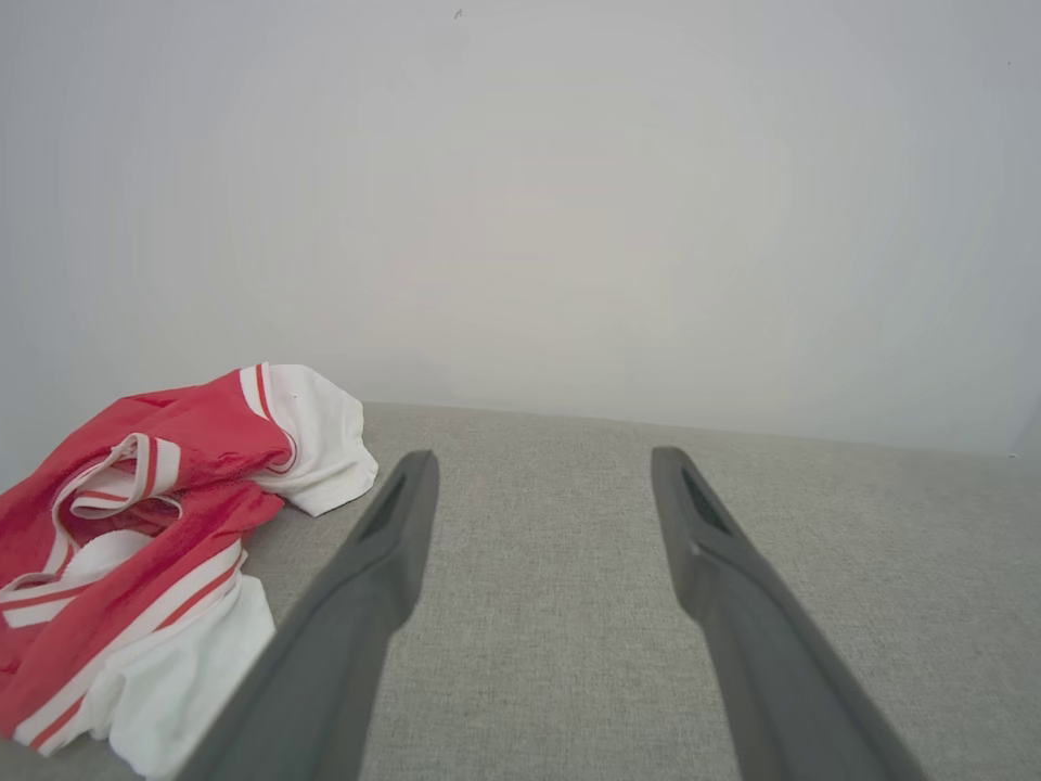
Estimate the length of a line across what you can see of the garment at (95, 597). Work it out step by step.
True span ≈ 21.9 cm
Endpoints: (2, 735), (253, 365)
Span in pixels = sqrt((253 - 2)^2 + (735 - 365)^2) = 447 px
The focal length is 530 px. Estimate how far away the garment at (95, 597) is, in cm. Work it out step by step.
Depth = focal length * true span / span in pixels = 530 * 21.9 / 447 = 26.0 cm
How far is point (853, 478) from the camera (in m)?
0.362
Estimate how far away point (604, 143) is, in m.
0.512
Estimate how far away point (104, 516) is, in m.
0.233
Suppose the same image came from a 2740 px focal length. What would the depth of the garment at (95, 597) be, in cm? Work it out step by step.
Depth = focal length * true span / span in pixels = 2740 * 21.9 / 447 = 134.2 cm
